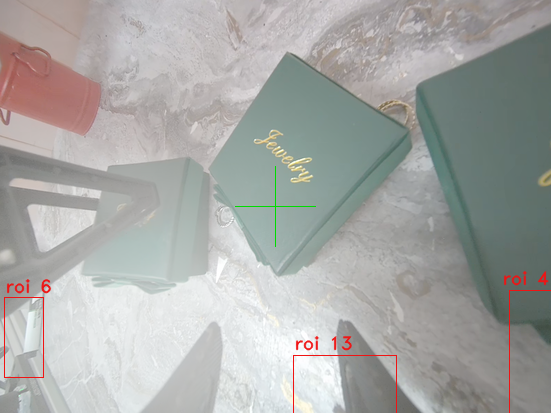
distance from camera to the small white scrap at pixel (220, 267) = 18.6 cm
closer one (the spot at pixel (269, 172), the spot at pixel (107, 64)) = the spot at pixel (269, 172)
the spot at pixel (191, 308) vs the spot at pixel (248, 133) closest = the spot at pixel (248, 133)
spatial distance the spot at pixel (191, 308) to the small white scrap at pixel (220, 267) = 4.5 cm
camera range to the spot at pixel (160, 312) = 22.0 cm
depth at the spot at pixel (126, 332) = 24.6 cm
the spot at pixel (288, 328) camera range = 14.7 cm
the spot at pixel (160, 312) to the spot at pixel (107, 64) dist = 40.0 cm
